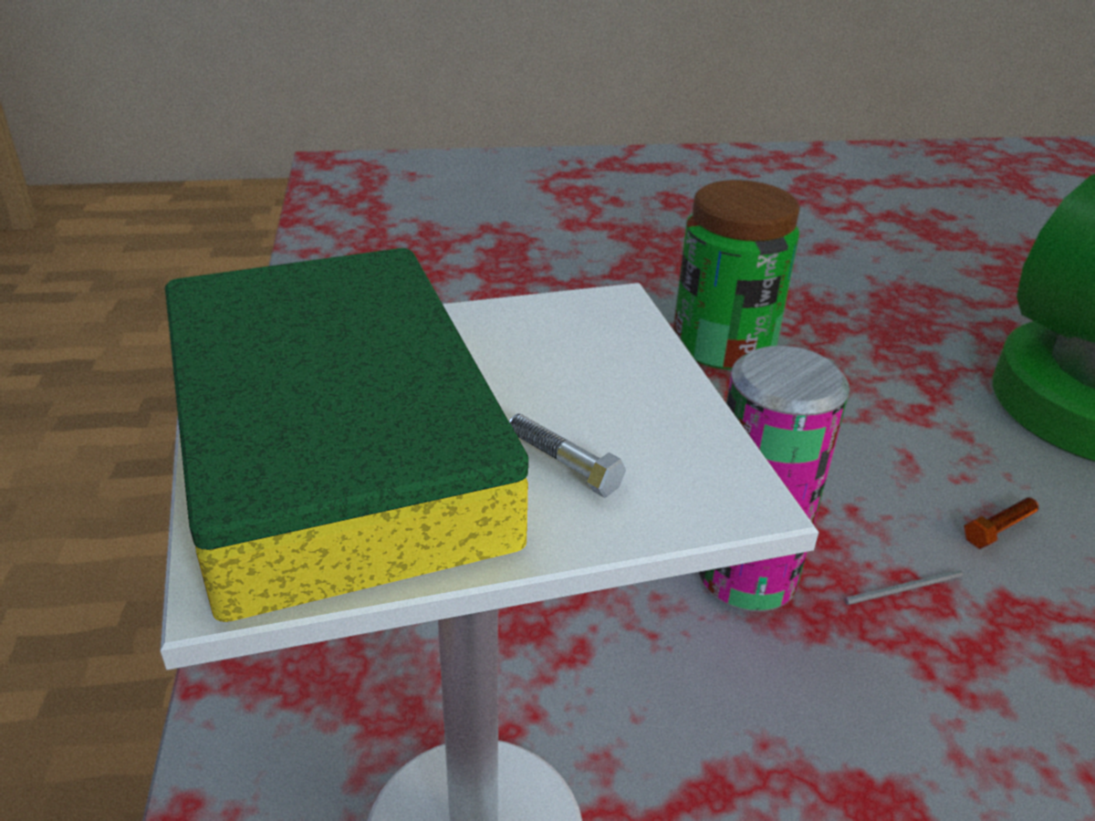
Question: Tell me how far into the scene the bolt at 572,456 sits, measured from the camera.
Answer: ~23.5 cm

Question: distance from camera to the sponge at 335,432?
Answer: ~20.5 cm

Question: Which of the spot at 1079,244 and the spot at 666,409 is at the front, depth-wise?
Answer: the spot at 666,409

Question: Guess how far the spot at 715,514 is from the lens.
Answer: ~22.9 cm

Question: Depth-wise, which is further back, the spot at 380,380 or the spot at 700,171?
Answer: the spot at 700,171

